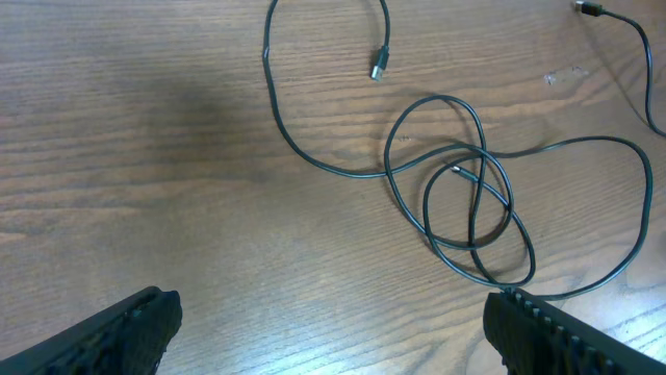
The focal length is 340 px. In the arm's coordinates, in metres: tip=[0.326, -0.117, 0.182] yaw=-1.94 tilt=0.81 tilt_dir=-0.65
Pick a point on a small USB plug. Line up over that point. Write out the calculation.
Small USB plug: pixel (382, 57)
Spot straight below the gripper: (266, 300)
Error right in the image ≈ 0.100 m
Error up in the image ≈ 0.241 m
Image right, in the arm's axes = (cos(yaw), sin(yaw)) = (cos(-1.94), sin(-1.94)) = (-0.361, -0.933)
Image up, in the arm's axes = (-sin(yaw), cos(yaw)) = (0.933, -0.361)
Move = error right * image right + error up * image up = 0.100 * (-0.361, -0.933) + 0.241 * (0.933, -0.361) = (0.189, -0.180) m
Target = tip + move = (0.326, -0.117) + (0.189, -0.180) = (0.515, -0.297) m
Length of the move = sqrt(0.189^2 + (-0.180)^2) = 0.261 m
Already lined up (within 0.02 m)? 0.261 >= 0.02, so no
